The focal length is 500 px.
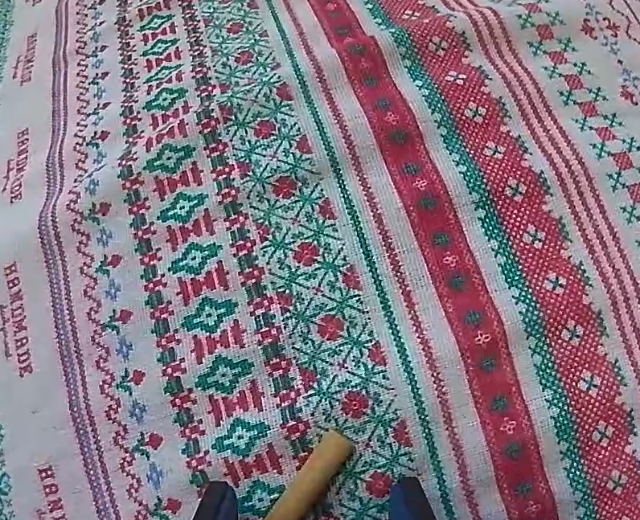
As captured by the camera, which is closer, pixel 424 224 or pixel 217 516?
pixel 217 516

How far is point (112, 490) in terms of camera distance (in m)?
0.12

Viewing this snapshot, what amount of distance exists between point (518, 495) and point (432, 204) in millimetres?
83

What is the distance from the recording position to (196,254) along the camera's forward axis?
0.470 ft

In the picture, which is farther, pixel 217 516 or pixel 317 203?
pixel 317 203

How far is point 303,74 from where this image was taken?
15.7 cm

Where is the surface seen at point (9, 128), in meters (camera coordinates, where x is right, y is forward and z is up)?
(-0.134, 0.184, 0.066)

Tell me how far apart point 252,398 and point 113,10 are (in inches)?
7.50

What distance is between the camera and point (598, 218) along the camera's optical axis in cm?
13.3

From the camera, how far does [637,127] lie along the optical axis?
14.0 cm

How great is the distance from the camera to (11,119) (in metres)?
0.19

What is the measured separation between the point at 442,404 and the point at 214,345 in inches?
2.50

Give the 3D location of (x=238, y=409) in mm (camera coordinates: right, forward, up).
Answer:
(-22, 127, -40)

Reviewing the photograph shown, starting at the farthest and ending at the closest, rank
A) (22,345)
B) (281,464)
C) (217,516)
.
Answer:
(22,345) > (281,464) > (217,516)

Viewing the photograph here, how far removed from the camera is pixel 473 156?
14.3 centimetres

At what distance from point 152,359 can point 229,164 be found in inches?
2.50

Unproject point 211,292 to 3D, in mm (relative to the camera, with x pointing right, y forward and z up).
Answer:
(-31, 139, -9)

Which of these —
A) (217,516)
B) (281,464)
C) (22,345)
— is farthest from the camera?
(22,345)

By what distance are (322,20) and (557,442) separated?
16.3cm

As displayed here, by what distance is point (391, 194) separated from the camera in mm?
141

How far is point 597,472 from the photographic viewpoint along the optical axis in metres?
0.11

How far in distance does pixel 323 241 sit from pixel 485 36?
0.310ft

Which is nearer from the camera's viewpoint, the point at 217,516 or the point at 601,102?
the point at 217,516
